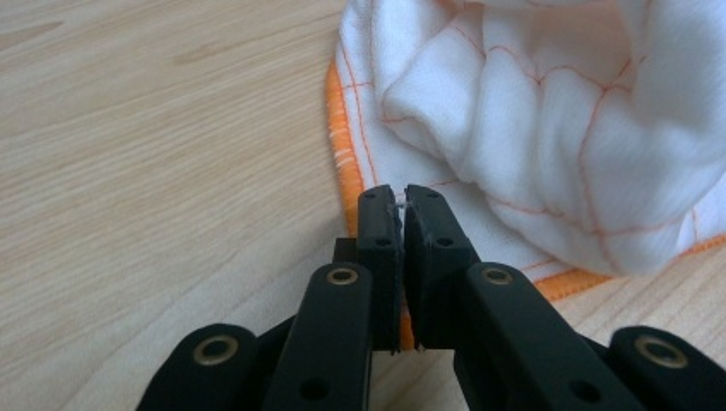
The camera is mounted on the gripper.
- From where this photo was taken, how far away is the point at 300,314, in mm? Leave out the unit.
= 62
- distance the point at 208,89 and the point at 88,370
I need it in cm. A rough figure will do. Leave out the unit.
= 10
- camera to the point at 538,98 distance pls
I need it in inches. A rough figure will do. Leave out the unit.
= 4
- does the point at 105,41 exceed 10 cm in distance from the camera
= yep
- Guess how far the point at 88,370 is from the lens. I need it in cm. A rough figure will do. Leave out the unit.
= 10
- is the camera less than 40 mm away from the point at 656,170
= nope
